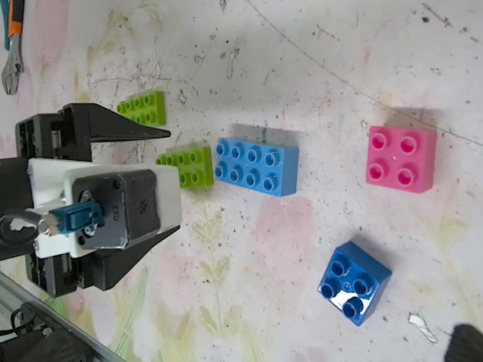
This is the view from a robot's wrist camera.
Question: how far and which way, in camera directions (left/right, up/down, forward/back), is the dark-blue square brick at pixel (354, 282) from the pink square brick at pixel (400, 158)? (in centimetres) A rough figure will do.
Answer: left: 2 cm, then down: 7 cm, then forward: 2 cm

Question: Looking at the gripper camera image, is the pink square brick at pixel (400, 158) wider than 2 cm? Answer yes or no.
Answer: yes

